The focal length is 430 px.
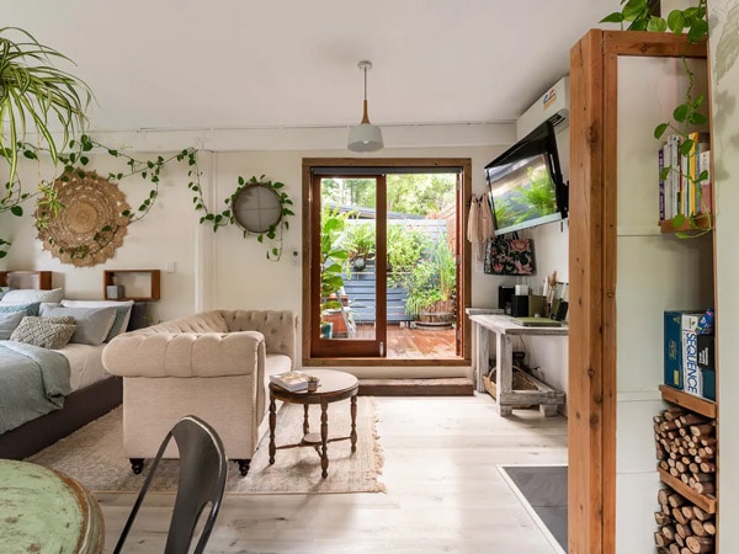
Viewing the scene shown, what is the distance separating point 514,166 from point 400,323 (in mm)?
2074

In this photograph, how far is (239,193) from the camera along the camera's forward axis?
14.5 ft

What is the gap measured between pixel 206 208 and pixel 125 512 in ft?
10.0

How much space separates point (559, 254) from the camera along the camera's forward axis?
3598 millimetres

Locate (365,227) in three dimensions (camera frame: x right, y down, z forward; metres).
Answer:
(-0.05, -0.54, 4.58)

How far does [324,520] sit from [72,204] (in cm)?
428

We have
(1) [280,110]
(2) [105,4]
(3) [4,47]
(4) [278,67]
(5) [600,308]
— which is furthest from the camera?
(1) [280,110]

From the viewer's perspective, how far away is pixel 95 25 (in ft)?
8.48

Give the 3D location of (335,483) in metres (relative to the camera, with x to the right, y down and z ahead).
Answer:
(-0.19, 1.18, 2.44)

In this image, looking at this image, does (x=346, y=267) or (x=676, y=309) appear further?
(x=346, y=267)

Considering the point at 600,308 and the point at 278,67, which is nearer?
the point at 600,308

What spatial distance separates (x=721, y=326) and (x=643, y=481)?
0.62 metres

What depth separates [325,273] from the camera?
15.1 feet

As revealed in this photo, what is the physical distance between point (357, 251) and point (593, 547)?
138 inches

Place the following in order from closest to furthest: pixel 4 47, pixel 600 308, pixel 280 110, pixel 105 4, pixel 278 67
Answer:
pixel 4 47
pixel 600 308
pixel 105 4
pixel 278 67
pixel 280 110

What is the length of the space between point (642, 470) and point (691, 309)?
1.88 feet

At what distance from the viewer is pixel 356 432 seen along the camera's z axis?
314 centimetres

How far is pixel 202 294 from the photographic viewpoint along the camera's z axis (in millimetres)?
4438

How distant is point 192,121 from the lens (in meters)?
4.23

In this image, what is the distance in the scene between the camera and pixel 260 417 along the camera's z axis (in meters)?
2.60

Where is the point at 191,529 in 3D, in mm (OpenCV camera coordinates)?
(-371, 527, 887)

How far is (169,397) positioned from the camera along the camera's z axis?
7.87 ft

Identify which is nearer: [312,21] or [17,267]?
[312,21]
